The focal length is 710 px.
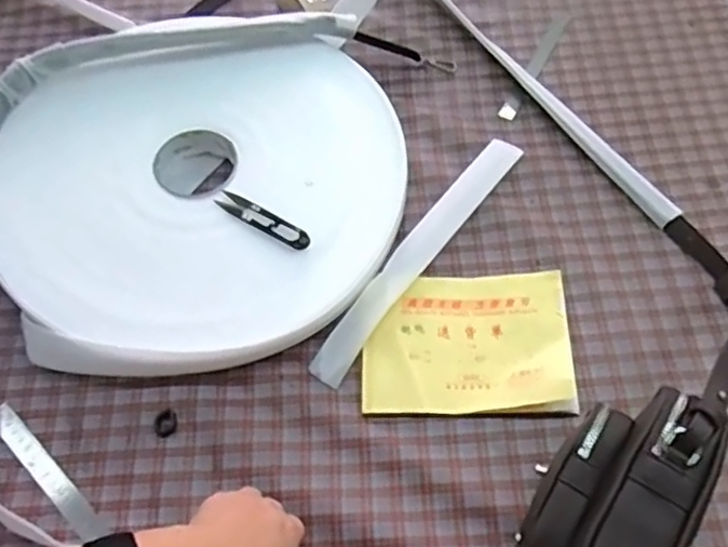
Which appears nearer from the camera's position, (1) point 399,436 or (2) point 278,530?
(2) point 278,530

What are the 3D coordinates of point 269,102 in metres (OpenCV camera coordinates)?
(-0.099, -0.180, 0.744)

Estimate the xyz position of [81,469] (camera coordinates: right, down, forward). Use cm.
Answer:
(-23.0, 15.9, 57.6)

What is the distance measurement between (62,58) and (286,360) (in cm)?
38.8

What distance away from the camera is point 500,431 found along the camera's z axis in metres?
0.581

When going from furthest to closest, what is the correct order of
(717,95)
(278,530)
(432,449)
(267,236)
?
(717,95), (267,236), (432,449), (278,530)

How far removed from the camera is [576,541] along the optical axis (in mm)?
436

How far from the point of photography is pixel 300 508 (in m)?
0.551

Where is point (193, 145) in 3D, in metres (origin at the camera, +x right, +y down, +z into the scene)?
(-0.171, -0.129, 0.711)

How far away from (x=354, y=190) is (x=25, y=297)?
311mm

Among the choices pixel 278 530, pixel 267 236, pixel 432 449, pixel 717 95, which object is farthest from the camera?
pixel 717 95

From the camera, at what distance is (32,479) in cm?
57.5

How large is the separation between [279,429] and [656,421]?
292 millimetres

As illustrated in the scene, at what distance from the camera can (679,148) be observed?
72.0cm

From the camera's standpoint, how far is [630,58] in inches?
30.87

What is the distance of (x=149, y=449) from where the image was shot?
1.897 feet

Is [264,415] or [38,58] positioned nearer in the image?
[264,415]

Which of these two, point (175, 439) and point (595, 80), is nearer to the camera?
point (175, 439)

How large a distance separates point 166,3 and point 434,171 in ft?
1.364

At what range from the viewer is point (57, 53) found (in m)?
0.709

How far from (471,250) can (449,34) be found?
0.951 ft

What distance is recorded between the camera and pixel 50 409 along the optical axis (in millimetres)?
598

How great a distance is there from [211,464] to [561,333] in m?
0.314
